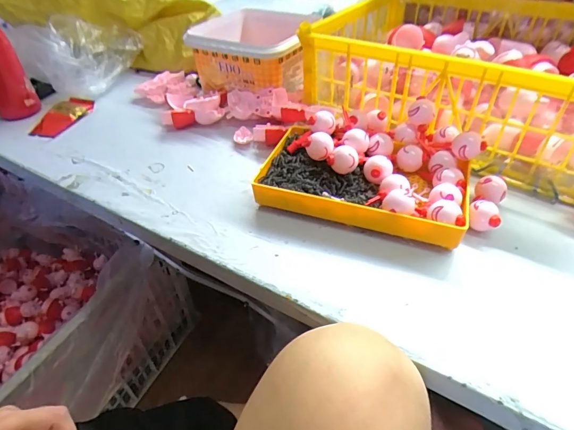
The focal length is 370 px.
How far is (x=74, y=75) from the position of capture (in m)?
0.679

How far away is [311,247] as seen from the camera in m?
0.417

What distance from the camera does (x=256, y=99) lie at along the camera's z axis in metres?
0.621

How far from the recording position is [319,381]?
0.784 feet

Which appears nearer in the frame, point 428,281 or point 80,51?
point 428,281

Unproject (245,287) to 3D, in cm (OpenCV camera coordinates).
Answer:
(-4.5, 7.9, 39.5)

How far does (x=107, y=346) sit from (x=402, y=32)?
79.0 cm

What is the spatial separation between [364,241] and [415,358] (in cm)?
14.1

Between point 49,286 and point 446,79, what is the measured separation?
116.2 centimetres

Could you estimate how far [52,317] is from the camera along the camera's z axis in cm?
101.2

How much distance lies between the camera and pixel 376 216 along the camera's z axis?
398 mm

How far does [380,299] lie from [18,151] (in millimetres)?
597

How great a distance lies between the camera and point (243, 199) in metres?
0.482

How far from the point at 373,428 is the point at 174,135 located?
53.2cm

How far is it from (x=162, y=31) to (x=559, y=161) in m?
0.785

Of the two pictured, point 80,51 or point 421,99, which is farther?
point 80,51

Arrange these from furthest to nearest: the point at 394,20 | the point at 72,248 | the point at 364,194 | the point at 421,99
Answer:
the point at 72,248 > the point at 394,20 > the point at 421,99 > the point at 364,194

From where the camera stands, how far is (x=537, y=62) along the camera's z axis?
1.746 feet

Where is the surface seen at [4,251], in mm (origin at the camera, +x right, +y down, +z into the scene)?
(-1041, 134, 1353)

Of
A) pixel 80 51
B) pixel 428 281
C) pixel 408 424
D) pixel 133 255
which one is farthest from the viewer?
pixel 133 255

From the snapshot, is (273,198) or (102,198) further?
(102,198)

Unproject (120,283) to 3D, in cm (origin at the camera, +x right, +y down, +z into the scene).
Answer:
(-36.6, 15.2, 81.0)

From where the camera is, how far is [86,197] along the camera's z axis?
19.60 inches
